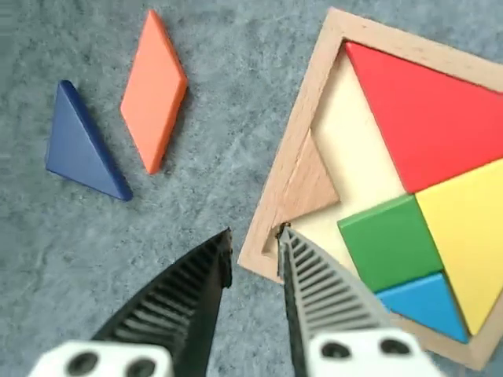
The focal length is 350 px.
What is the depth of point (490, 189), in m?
0.148
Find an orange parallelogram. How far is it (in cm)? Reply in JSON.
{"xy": [155, 89], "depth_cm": 16.8}
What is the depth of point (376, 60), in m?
0.149
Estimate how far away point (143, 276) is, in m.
0.195
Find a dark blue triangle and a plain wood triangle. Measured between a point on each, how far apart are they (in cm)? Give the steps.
Dark blue triangle: at (79, 144), depth: about 17.9 cm
Plain wood triangle: at (308, 188), depth: about 16.8 cm
Offset in the image plane: about 11.5 cm
Depth offset = 17.9 - 16.8 = 1.1 cm
Straight-line distance = sqrt(offset in the image plane^2 + depth offset^2) = sqrt(11.5^2 + 1.1^2) = 11.6 cm
